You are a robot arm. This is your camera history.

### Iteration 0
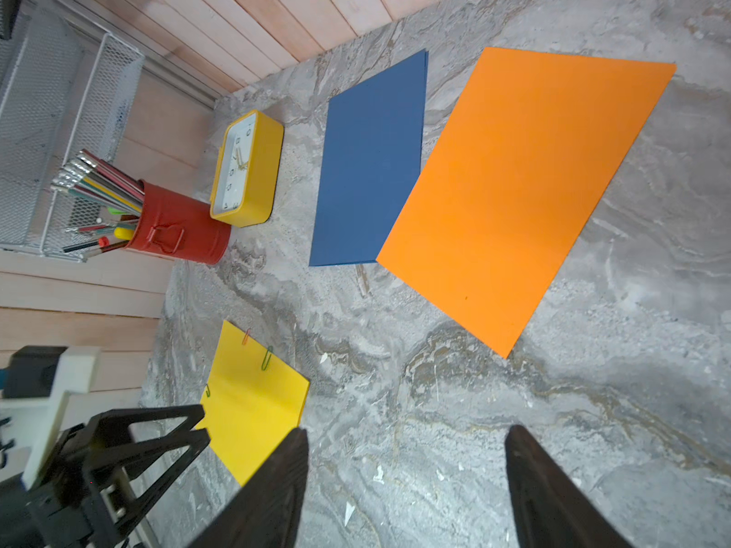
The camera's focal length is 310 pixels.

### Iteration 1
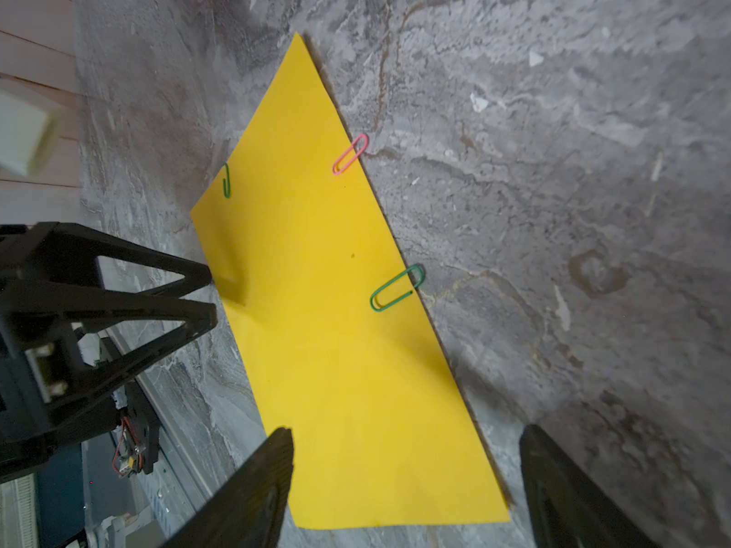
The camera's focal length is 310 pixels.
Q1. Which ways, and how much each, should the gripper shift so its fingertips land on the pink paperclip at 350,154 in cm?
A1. 2.8 centimeters to the left, 7.0 centimeters up, 8.4 centimeters forward

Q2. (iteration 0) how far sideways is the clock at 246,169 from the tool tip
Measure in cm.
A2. 22.6 centimeters to the left

